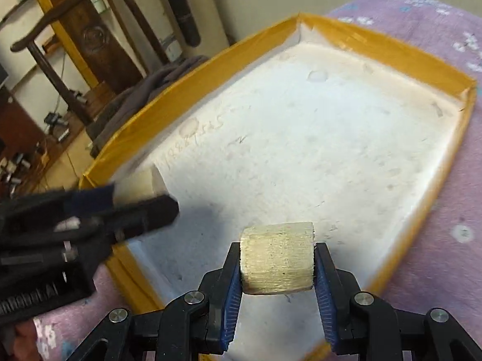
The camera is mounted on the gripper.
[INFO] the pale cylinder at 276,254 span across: 3.0 cm
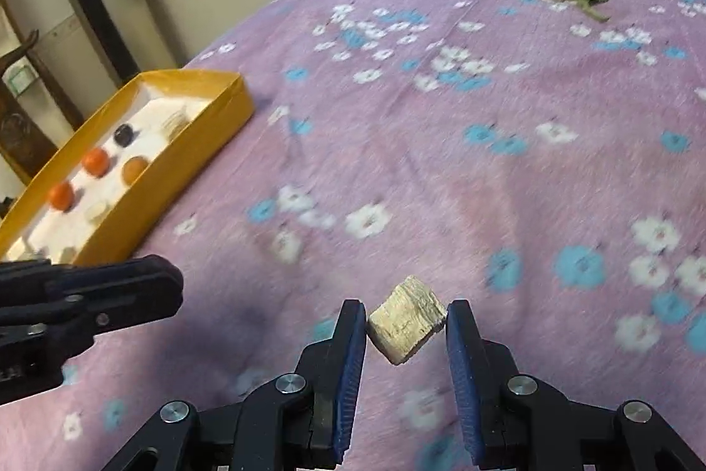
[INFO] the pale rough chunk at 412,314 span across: 2.4 cm
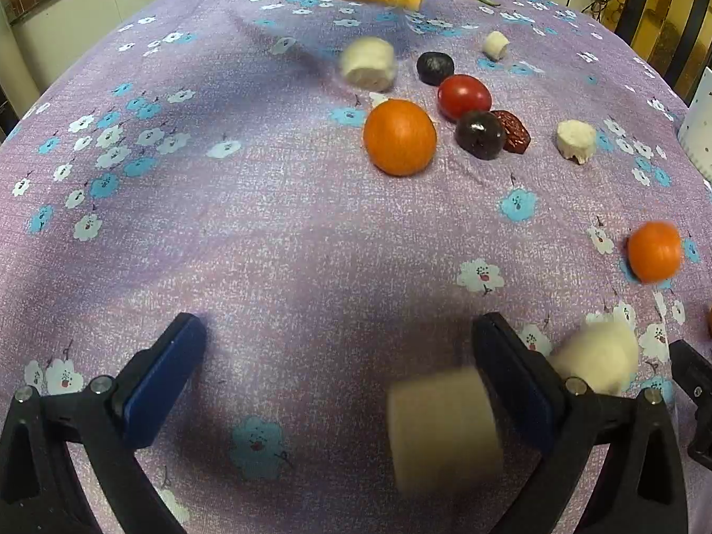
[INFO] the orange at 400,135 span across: 3.3 cm
